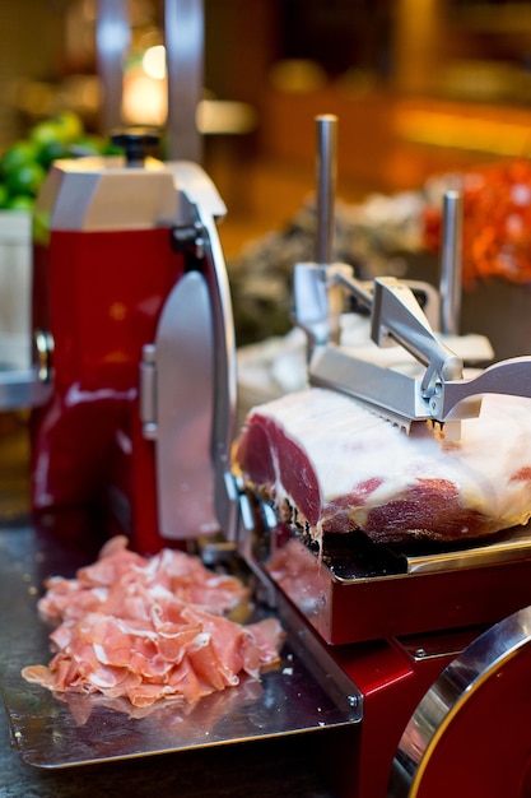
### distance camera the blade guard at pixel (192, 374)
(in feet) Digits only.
5.6

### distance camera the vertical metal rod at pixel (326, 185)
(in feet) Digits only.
5.5

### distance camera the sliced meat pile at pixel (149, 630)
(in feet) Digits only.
5.0

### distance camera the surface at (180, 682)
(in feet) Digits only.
4.8

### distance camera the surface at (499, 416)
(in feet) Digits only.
4.8

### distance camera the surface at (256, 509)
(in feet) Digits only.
5.3

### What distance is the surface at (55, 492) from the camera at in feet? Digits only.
6.3

